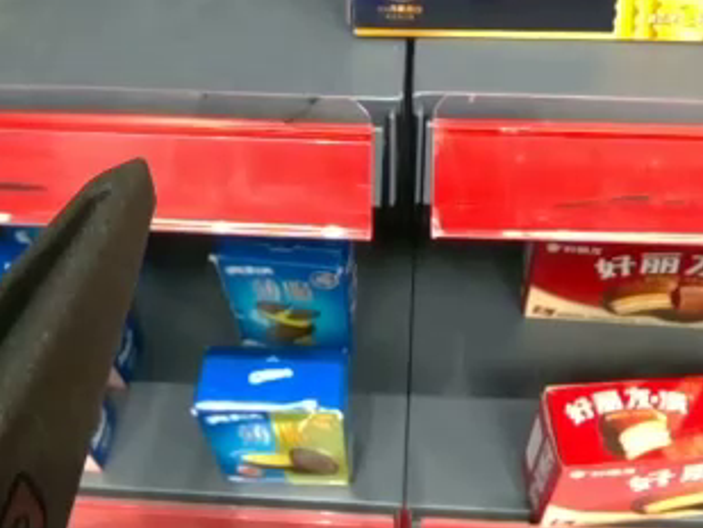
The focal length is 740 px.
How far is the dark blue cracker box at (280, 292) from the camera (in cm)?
56.8
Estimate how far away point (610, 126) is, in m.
0.23
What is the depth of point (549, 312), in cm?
64.1
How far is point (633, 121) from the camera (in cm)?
23.8
